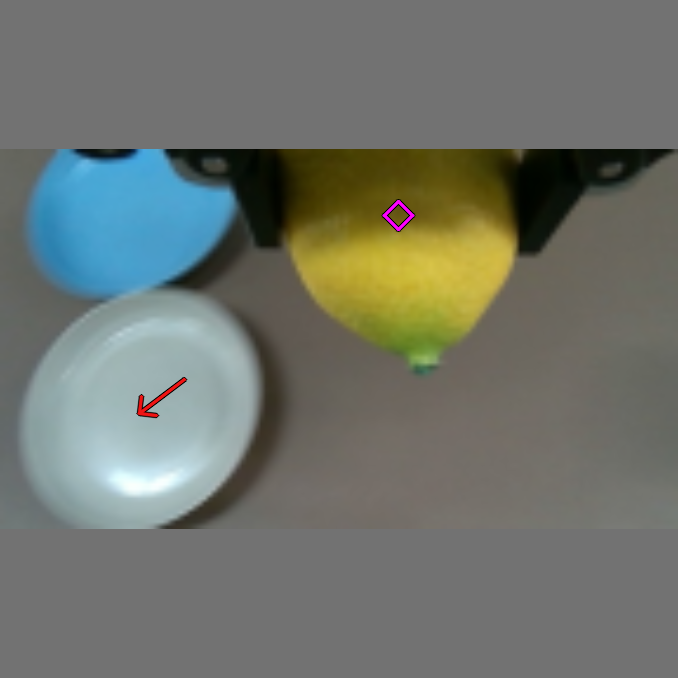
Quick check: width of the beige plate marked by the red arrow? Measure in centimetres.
20.9cm
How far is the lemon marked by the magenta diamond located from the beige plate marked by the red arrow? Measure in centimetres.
39.1cm
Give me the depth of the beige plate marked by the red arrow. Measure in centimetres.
46.3cm
